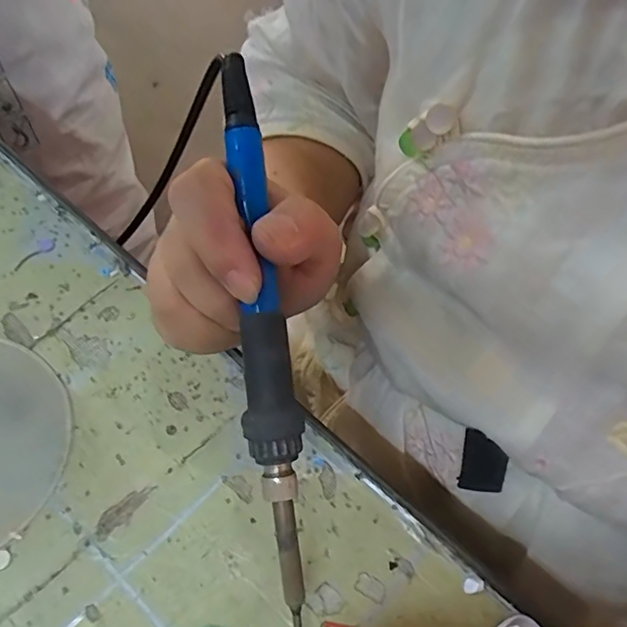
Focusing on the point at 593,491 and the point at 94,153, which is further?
the point at 94,153

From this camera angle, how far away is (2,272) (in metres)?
0.276

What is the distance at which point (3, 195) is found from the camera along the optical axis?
30.6 cm

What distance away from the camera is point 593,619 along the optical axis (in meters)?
0.272

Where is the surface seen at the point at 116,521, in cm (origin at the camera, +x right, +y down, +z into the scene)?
(-8.3, 8.7, 21.2)

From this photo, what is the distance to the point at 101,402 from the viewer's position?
241 mm

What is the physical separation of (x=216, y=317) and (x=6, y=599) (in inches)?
5.45

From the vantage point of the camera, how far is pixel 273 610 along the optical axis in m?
0.197

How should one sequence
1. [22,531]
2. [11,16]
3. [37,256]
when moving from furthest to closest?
[11,16] > [37,256] > [22,531]

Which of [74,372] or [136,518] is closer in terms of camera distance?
[136,518]

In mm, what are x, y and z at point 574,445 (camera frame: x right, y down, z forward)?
(115, 59, 234)

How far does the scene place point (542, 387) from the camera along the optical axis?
0.242 metres

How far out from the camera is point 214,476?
22.6 cm

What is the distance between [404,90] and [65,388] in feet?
0.644

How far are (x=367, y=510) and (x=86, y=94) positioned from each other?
30.97 inches

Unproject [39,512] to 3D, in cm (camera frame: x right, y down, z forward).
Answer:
(-11.5, 8.4, 21.1)

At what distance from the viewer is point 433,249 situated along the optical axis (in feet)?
0.760

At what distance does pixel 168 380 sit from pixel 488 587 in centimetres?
16.7

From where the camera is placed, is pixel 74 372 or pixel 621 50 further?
pixel 74 372

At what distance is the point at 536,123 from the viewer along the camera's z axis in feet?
0.638

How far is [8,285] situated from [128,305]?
63mm

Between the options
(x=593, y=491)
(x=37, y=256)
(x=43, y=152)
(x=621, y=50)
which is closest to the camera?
(x=621, y=50)

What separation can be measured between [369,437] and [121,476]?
0.150m
